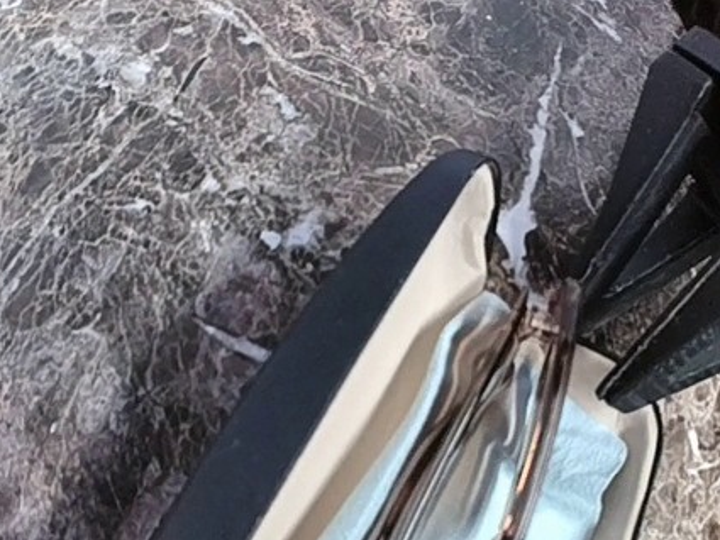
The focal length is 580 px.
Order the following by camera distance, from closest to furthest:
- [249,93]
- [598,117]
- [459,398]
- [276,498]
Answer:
[276,498] < [459,398] < [249,93] < [598,117]

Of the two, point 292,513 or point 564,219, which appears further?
point 564,219

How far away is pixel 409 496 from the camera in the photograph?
11.2 centimetres

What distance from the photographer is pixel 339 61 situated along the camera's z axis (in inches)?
7.61

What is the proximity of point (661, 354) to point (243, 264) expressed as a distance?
0.356 feet

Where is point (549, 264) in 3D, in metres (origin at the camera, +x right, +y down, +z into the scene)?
(0.060, -0.002, 0.178)

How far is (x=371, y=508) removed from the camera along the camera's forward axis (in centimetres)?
10.5

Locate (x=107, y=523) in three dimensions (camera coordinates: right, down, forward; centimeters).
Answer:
(-6.2, 5.9, 12.1)

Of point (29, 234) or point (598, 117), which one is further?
point (598, 117)

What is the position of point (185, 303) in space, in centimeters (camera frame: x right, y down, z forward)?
(-4.6, 0.8, 14.8)

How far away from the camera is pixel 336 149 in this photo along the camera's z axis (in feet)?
0.582

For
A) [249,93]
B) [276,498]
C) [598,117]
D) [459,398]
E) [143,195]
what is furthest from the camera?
[598,117]

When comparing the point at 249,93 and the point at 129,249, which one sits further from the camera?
the point at 249,93

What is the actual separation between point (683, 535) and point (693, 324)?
0.086 metres

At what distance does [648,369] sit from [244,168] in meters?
0.122

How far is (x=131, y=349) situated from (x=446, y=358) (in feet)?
0.258

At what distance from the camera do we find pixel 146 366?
139 millimetres

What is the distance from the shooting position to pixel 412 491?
0.113 m

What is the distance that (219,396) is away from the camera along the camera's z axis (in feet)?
0.459

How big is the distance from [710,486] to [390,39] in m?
0.193

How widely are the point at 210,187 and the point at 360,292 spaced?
0.077m

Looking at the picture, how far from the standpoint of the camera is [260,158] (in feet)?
0.560

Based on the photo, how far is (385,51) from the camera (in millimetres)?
200
